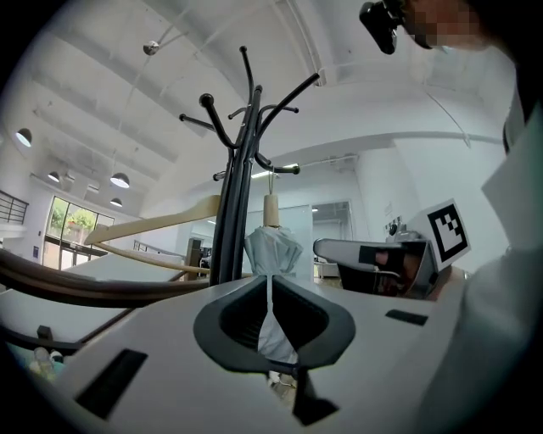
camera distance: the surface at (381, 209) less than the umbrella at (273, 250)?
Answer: no
